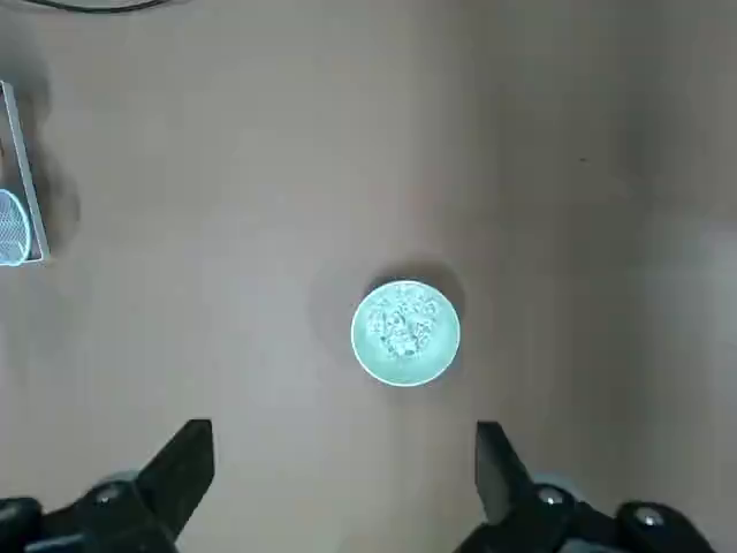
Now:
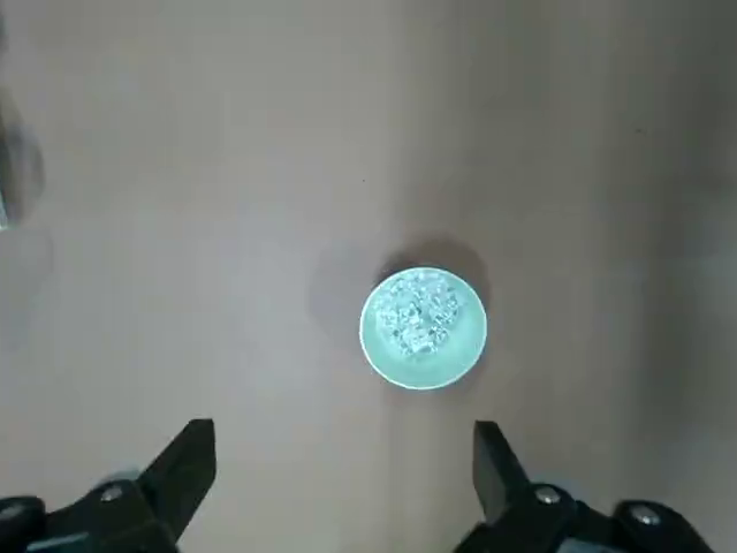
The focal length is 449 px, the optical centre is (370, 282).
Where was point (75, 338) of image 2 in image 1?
[105, 351]
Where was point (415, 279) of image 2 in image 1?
[398, 291]
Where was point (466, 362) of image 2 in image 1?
[444, 362]
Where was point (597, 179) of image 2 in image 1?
[549, 202]
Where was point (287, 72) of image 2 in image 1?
[285, 121]
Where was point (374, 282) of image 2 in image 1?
[363, 294]
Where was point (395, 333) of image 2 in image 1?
[383, 338]
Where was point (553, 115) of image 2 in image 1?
[509, 150]
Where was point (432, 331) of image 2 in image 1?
[414, 336]
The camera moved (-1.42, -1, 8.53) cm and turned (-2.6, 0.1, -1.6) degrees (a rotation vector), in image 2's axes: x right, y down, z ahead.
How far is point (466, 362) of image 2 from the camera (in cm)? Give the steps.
Match in image 1: (444, 362)
Lens distortion: small
With the camera's turn undone = (444, 362) rotated by (2.6, -0.1, 1.6) degrees = (441, 343)
Disparity in x = 441 - 466 = -25 px
Pixels from centre = 441 - 370 = 71 px
Depth = (focal length * move right - pixels from centre * move ahead) / disparity = (449 * (-1.42) - 71 * 8.53) / (-25) = (-637.58 - 605.63) / (-25) = -1243.21 / (-25) = 49.7 cm
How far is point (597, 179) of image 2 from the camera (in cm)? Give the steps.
Match in image 1: (549, 202)
Lens distortion: small
With the camera's turn undone = (549, 202) rotated by (2.6, -0.1, 1.6) degrees = (552, 186)
Disparity in x = 552 - 597 = -45 px
Pixels from centre = 552 - 370 = 182 px
Depth = (focal length * move right - pixels from centre * move ahead) / disparity = (449 * (-1.42) - 182 * 8.53) / (-45) = (-637.58 - 1552.46) / (-45) = -2190.04 / (-45) = 48.7 cm
